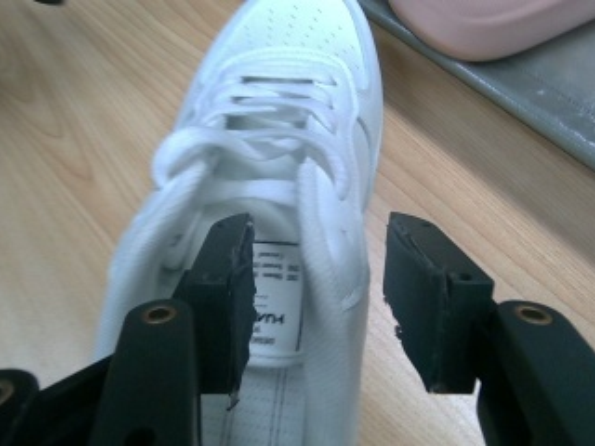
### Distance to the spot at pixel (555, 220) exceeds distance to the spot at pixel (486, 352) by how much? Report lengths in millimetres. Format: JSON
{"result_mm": 134}

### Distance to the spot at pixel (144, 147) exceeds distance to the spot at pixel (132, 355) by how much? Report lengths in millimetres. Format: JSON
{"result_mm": 175}

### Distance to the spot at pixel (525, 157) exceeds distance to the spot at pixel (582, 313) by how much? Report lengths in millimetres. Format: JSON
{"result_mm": 32}

